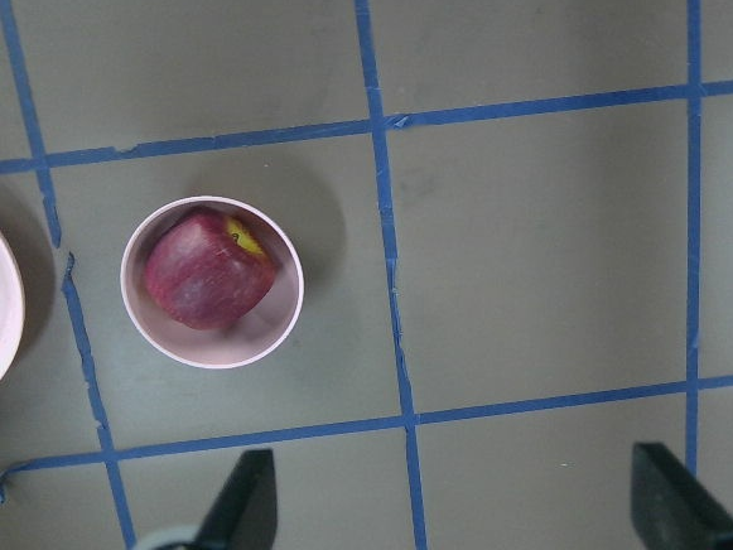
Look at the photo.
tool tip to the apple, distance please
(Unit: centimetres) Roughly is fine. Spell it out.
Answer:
twenty-five centimetres
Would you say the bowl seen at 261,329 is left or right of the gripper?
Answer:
left
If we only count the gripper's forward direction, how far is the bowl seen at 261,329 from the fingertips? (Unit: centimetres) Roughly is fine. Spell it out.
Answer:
twenty-five centimetres
